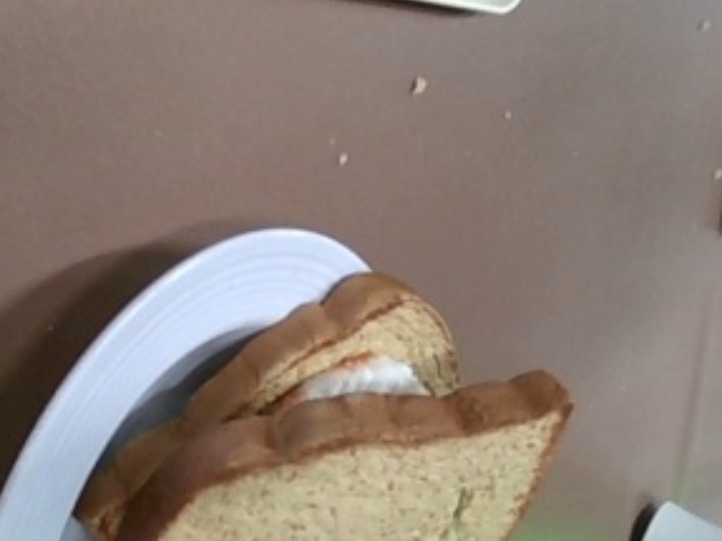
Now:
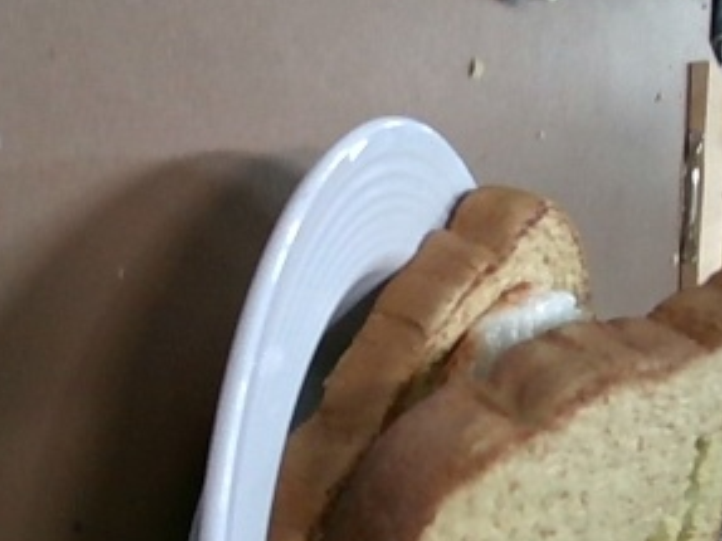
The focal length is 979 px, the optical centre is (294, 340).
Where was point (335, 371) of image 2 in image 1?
[199, 391]
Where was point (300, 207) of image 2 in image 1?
[137, 322]
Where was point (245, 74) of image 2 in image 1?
[158, 171]
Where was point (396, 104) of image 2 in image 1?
[318, 144]
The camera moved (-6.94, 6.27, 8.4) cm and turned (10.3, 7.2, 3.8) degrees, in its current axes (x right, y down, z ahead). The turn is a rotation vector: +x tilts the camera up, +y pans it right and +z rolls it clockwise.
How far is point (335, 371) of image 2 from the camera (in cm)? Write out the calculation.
Match in image 1: (199, 391)
Lens distortion: small
Corrected for the turn = (199, 391) rotated by (-10.3, -7.2, -3.8) degrees = (78, 585)
Parallax in x = 78 − 335 = -257 px
Pixels from centre = 78 − 294 = -216 px
Depth = (focal length × move right − pixels from centre × move ahead) ÷ parallax = (979 × (-6.94) − (-216) × 8.4) ÷ (-257) = (-6794.26 − (-1814.4)) ÷ (-257) = -4979.86 ÷ (-257) = 19.4 cm
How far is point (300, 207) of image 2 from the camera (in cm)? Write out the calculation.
Match in image 1: (137, 322)
Lens distortion: small
Corrected for the turn = (137, 322) rotated by (-10.3, -7.2, -3.8) degrees = (9, 517)
Parallax in y = 517 − 207 = 310 px
Pixels from centre = 517 − 340 = 177 px
Depth = (focal length × move down − pixels from centre × move ahead) ÷ parallax = (979 × 6.27 − 177 × 8.4) ÷ 310 = (6138.33 − 1486.8) ÷ 310 = 4651.53 ÷ 310 = 15.0 cm
